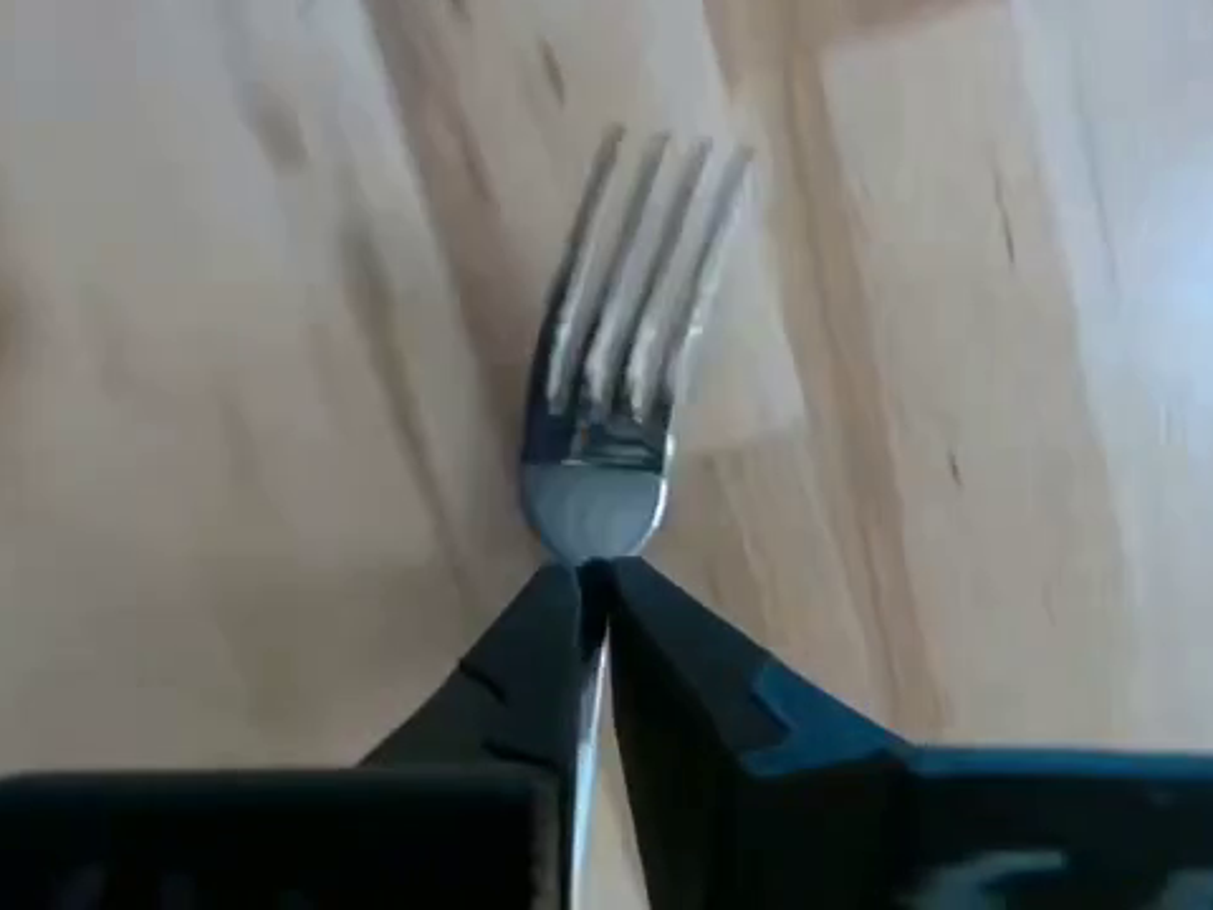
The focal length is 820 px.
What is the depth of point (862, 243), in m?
0.119
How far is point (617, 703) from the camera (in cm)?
9.0
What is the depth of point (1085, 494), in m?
0.127
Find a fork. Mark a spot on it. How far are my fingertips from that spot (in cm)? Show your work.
Where the fingertips would meet: at (595, 596), depth ≈ 10.9 cm
Fork: at (625, 304), depth ≈ 11.7 cm
Ahead = object depth - fingertip depth = 11.7 - 10.9 = 0.8 cm
Right of the fingertips ≈ 0.5 cm
Down from the fingertips ≈ -4.0 cm
Distance = √(ahead² + right² + down²) = √(0.8² + 0.5² + (-4.0)²) = 4.1 cm
